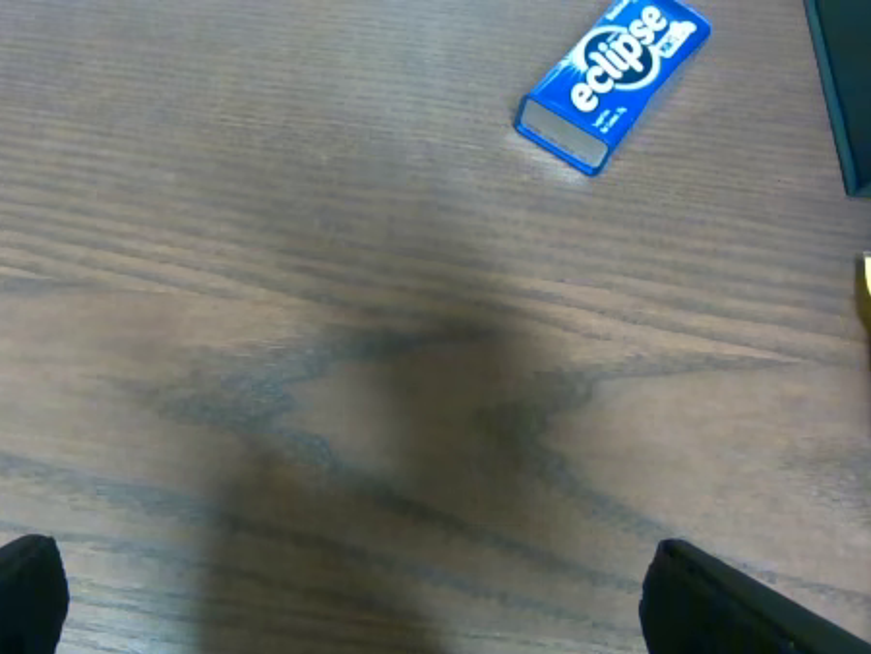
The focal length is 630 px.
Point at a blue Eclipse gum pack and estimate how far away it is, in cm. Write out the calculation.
Position in the image: (579, 113)
Edges: (577, 47), (646, 103)
Apparent size = √((646 − 577)² + (103 − 47)²) = 89 px
Physical size ≈ 3.4 cm
Depth = focal length × physical size ÷ apparent size = 630 × 3.4 ÷ 89 = 24.1 cm
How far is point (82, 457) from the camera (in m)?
0.202
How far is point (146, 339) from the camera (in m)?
0.217
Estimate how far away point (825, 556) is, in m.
0.190
